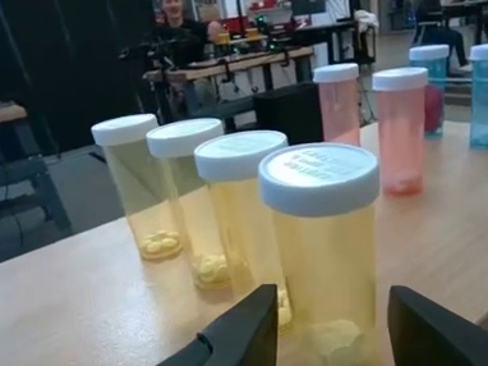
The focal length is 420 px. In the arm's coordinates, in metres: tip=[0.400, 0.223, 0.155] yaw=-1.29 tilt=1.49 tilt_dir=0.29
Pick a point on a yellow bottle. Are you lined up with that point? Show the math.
Yellow bottle: at (323, 261)
Where the gripper would land if lowered straight down: (341, 305)
Error right in the image ~ -0.003 m
Error up in the image ~ -0.014 m, after correcting for the viewing angle (in raw pixels, the point is above the landing spot)
Image right, in the arm's axes = (cos(yaw), sin(yaw)) = (cos(-1.29), sin(-1.29)) = (0.277, -0.961)
Image up, in the arm's axes = (-sin(yaw), cos(yaw)) = (0.961, 0.277)
Move = error right * image right + error up * image up = -0.003 * (0.277, -0.961) + (-0.014) * (0.961, 0.277) = (-0.014, -0.001) m
Goal = tip + move = (0.400, 0.223) + (-0.014, -0.001) = (0.386, 0.222) m
Length of the move = sqrt((-0.014)**2 + (-0.001)**2) = 0.014 m
Lined up (within 0.02 m)? 0.014 < 0.02, so yes
